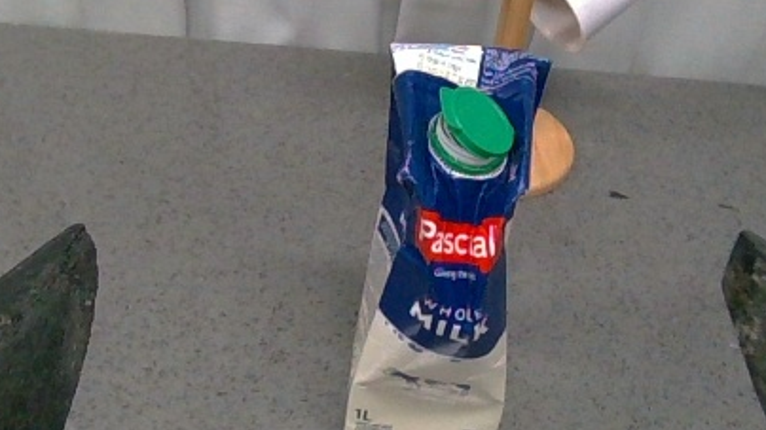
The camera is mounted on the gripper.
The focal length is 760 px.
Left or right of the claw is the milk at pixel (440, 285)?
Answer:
Right
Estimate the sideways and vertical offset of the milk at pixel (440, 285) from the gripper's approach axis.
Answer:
Right by 3.0 cm, down by 12.6 cm
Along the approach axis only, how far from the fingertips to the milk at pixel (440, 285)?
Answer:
13.5 cm
